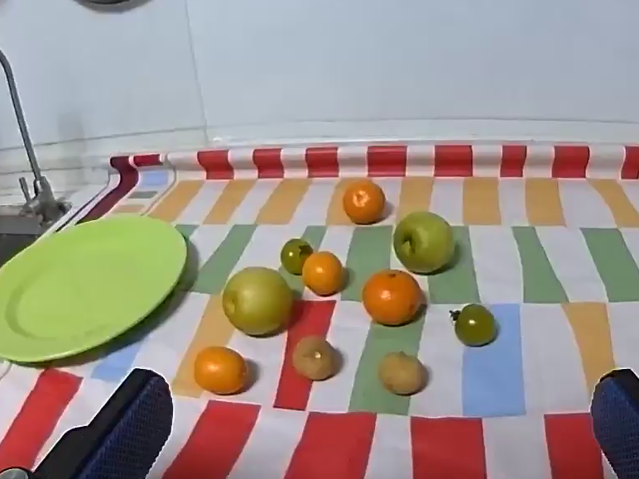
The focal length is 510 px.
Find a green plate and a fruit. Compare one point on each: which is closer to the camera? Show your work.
Green plate: at (92, 280), depth ≈ 42.0 cm
Fruit: at (257, 299), depth ≈ 34.2 cm
Compare the depths: 34.2 < 42.0
Closer: fruit
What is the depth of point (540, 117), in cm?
55.5
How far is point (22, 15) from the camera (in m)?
0.537
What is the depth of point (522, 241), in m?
0.449
